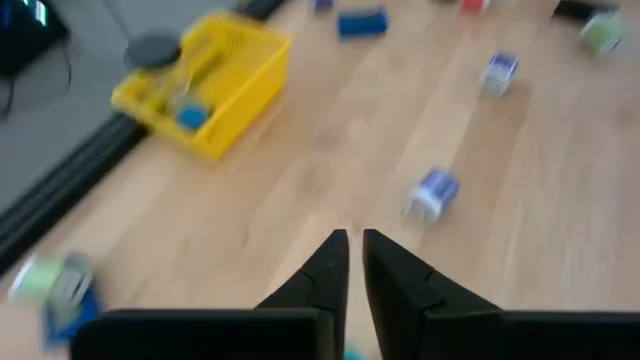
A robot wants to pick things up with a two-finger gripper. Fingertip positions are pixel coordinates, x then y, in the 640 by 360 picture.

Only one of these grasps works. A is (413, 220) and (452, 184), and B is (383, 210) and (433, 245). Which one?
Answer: A

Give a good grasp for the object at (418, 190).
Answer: [[408, 184], [456, 217]]

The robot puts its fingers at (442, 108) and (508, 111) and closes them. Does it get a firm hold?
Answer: No

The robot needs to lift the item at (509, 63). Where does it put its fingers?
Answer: [[473, 73], [516, 88]]

